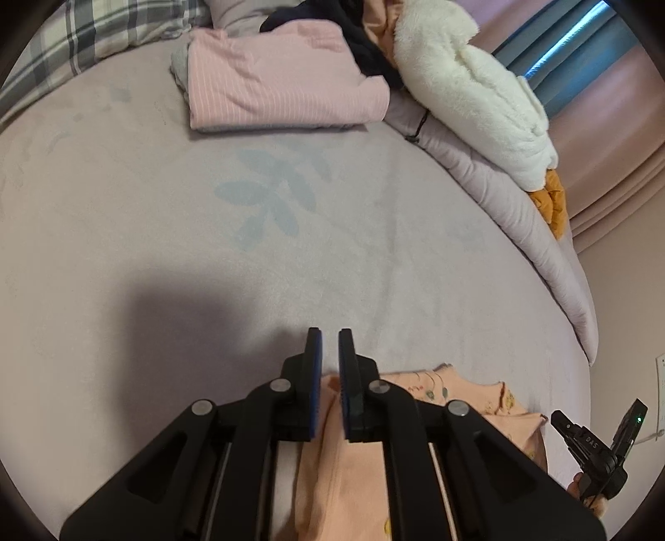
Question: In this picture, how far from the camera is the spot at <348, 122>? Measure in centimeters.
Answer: 26.7

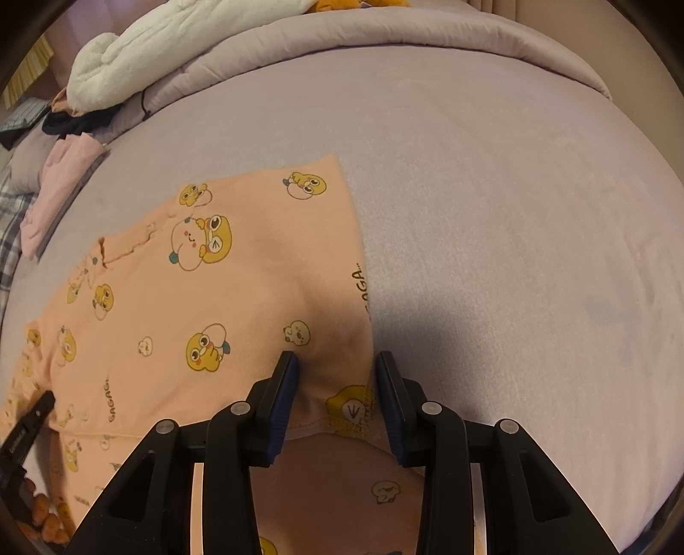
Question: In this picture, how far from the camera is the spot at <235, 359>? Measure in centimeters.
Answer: 11.8

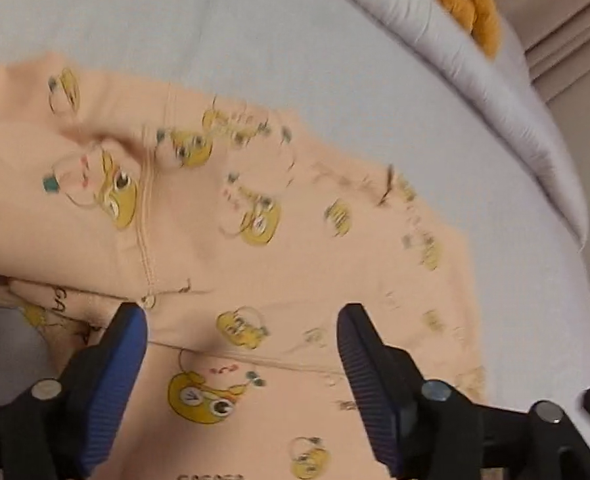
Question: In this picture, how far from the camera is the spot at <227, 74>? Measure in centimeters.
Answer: 27.0

